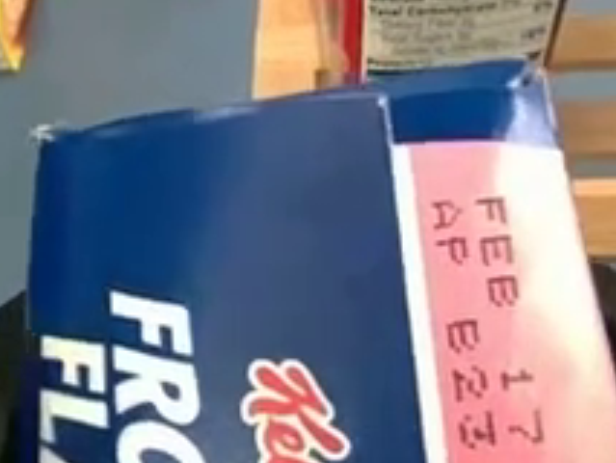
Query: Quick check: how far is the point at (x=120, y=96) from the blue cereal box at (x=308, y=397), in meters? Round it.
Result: 0.41
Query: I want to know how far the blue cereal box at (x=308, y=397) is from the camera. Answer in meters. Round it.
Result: 0.06
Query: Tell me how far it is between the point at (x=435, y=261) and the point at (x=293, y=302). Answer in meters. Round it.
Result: 0.01
